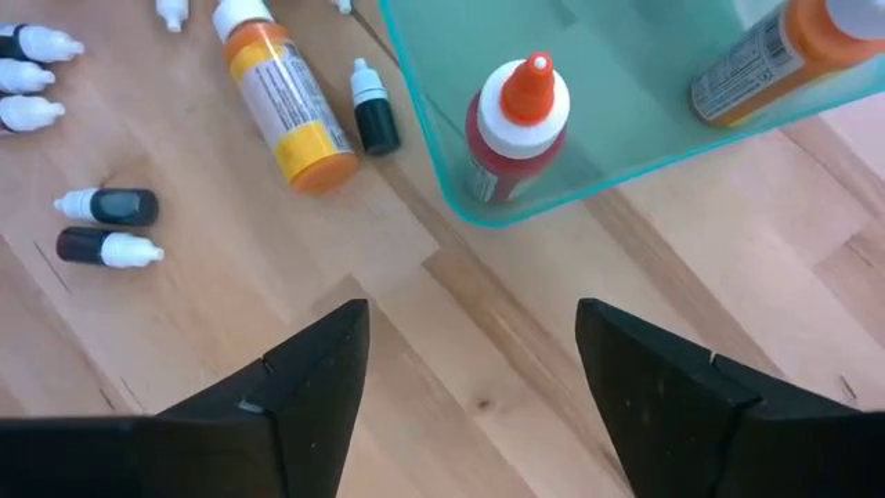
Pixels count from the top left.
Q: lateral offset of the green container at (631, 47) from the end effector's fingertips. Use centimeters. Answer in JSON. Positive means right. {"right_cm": 8.7}
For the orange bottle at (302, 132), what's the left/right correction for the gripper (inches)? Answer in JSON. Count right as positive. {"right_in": -2.9}
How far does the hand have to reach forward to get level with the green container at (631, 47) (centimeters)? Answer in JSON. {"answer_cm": 15.7}
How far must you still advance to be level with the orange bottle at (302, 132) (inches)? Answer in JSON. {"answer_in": 4.4}
